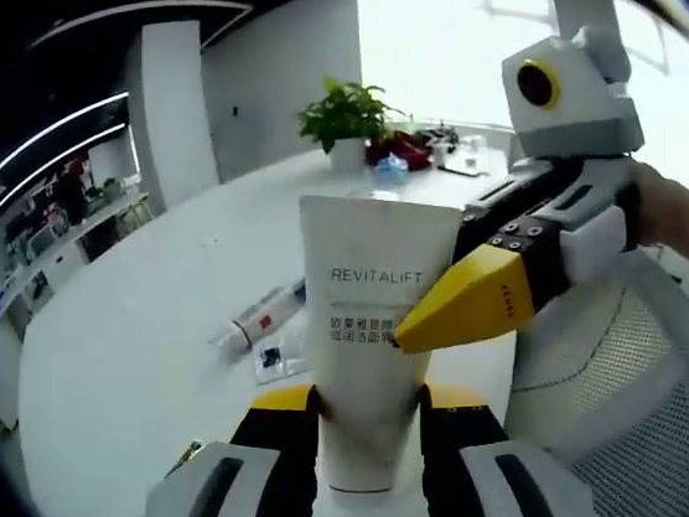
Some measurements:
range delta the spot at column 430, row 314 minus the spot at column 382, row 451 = -0.02 meters
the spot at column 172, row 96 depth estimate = 1.80 meters
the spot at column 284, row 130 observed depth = 2.52 meters
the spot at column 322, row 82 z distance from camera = 2.08 meters
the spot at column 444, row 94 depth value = 1.71 meters
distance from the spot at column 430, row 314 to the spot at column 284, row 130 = 2.88 meters
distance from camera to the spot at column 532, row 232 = 0.07 meters
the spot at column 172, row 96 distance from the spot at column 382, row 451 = 2.96 meters
